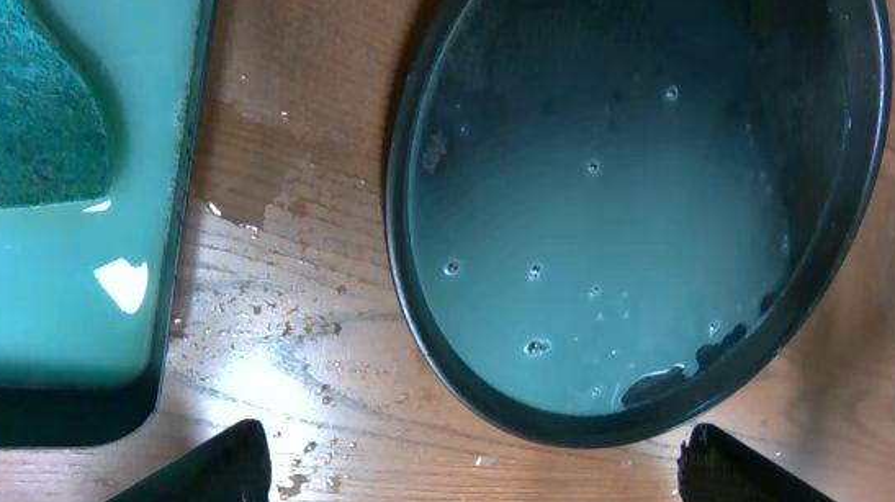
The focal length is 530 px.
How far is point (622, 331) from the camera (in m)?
0.357
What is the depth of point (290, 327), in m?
0.273
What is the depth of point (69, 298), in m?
0.229
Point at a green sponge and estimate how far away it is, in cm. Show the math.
Location: (23, 100)
Edges: (31, 2), (31, 205)
Size in pixels = 205 − 2 = 203 px
Actual size ≈ 7.3 cm
Depth = focal length × actual size / size in pixels = 530 × 7.3 / 203 = 19.1 cm
